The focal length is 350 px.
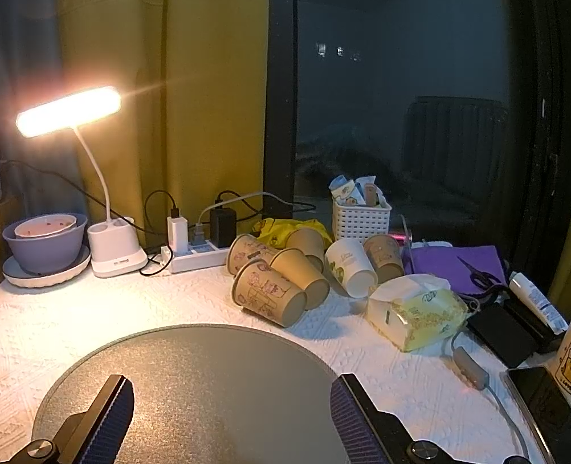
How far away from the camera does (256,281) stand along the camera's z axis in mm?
451

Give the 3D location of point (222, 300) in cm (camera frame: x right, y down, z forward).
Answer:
(-9.3, 10.0, 50.7)

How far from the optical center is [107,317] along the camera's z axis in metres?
0.431

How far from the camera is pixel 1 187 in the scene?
0.542m

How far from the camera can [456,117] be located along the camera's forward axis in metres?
0.942

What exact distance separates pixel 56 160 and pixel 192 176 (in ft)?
0.890

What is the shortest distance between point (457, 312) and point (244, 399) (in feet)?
0.977

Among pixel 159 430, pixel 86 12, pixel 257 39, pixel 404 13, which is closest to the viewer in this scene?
pixel 159 430

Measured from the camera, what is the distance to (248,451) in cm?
25.5

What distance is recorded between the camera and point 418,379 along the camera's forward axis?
1.167 feet

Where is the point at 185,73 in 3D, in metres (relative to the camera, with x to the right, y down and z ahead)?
(-0.164, -0.286, 0.560)

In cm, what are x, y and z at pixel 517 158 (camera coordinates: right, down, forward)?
(76.1, -26.6, 94.9)

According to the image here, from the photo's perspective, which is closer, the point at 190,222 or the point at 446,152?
the point at 190,222

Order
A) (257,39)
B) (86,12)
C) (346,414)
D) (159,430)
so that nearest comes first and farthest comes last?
(346,414) < (159,430) < (86,12) < (257,39)

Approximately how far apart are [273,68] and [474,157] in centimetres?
71.1

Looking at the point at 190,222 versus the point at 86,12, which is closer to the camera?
the point at 86,12

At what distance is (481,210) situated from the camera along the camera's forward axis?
3.497 ft

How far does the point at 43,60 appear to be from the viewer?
1.548 ft

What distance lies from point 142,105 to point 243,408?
522 millimetres

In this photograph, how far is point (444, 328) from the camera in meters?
0.408

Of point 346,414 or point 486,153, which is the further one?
point 486,153

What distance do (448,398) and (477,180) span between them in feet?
2.946

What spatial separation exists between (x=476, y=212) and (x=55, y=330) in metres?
1.190
